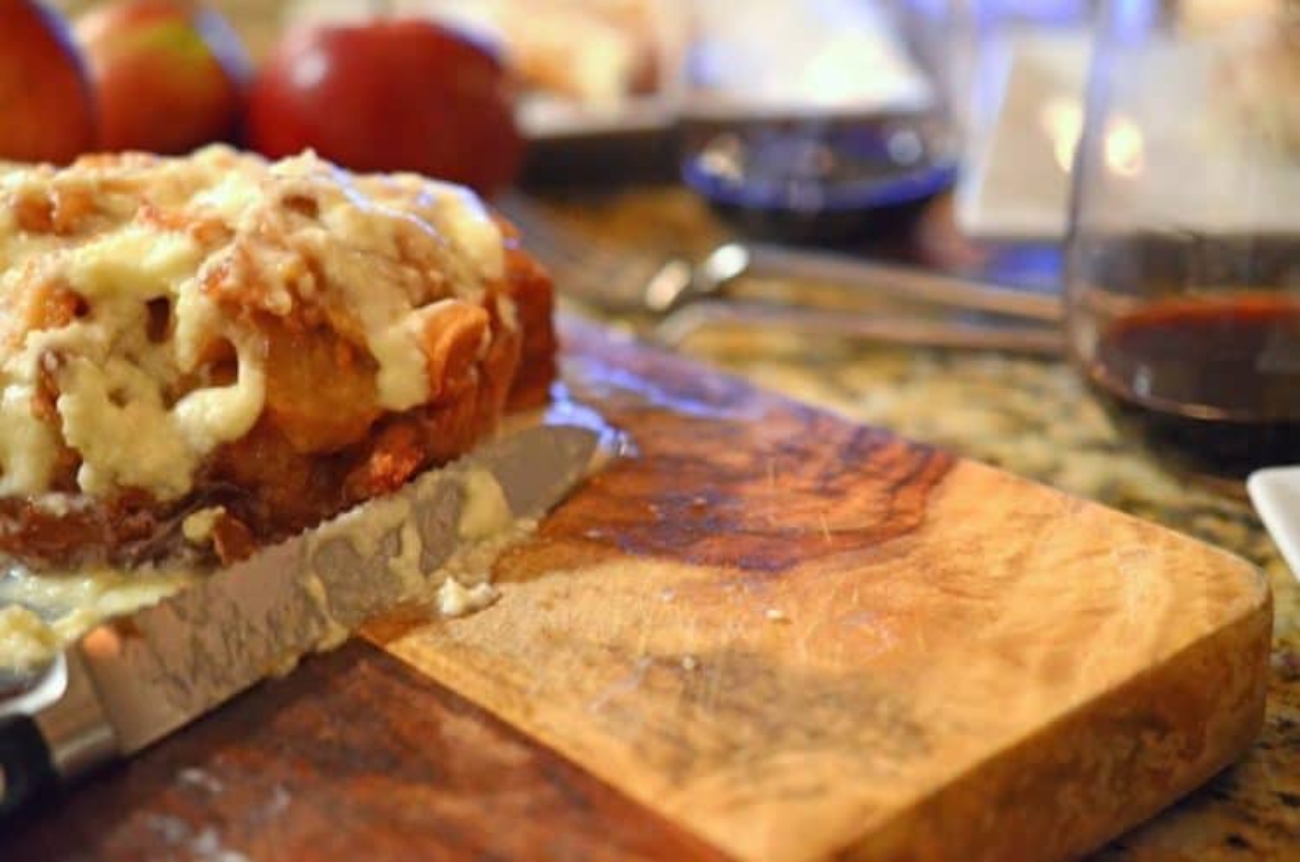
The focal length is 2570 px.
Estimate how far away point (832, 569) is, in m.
0.56
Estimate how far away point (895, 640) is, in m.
0.54
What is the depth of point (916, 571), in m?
0.56
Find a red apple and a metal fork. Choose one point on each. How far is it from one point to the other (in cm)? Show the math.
Red apple: pixel (387, 103), depth ≈ 80.4 cm
Metal fork: pixel (824, 274), depth ≈ 74.4 cm
Difference across the image ≈ 14.5 cm
Depth difference = 80.4 - 74.4 = 6.0 cm
Distance = sqrt(difference across the image^2 + depth difference^2) = sqrt(14.5^2 + 6.0^2) = 15.7 cm
